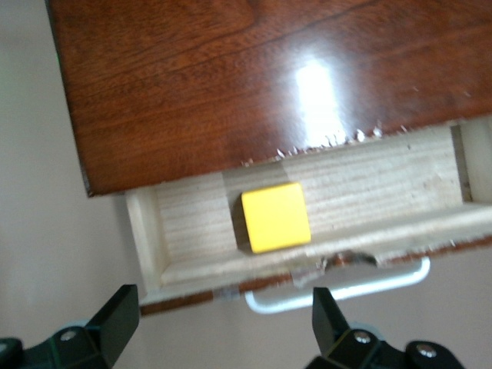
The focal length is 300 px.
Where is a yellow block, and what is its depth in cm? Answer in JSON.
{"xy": [277, 223], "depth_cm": 24.0}
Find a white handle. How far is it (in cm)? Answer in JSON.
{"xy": [393, 278], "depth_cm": 27.4}
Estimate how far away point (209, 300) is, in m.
0.22
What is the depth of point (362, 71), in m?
0.20
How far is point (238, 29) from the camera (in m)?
0.20
